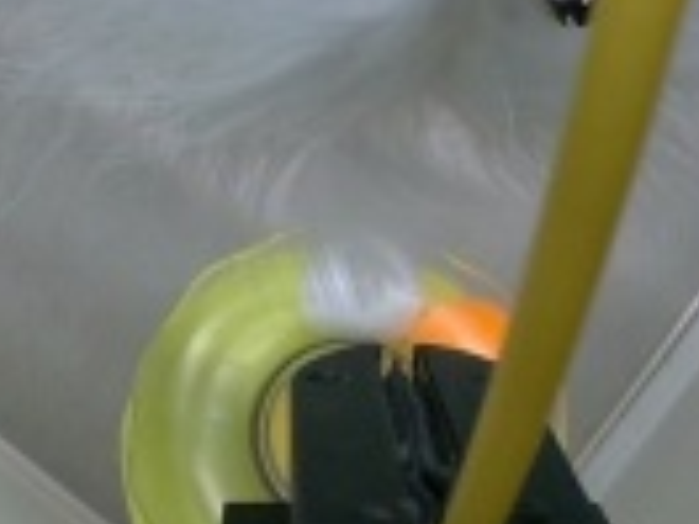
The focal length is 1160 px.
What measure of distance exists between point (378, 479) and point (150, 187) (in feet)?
0.824

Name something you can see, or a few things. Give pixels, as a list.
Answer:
- thin yellow wand [590,134]
- yellow-green roll [203,441]

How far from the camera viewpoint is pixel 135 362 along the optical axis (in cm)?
32.3

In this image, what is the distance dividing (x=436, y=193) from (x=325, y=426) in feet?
0.773

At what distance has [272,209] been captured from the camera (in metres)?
0.332

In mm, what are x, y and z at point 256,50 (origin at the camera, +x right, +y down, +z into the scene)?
(-27, -59, 333)

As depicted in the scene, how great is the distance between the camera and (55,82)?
33.3 centimetres

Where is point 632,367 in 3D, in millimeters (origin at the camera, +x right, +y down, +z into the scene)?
(81, 31, 333)

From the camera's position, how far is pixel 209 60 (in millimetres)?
333

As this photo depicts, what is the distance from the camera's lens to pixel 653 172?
0.342 metres

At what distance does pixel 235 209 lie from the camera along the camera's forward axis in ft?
1.087

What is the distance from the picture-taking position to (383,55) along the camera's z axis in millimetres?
334

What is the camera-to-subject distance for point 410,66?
33.4 centimetres

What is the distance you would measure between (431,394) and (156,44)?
0.238m
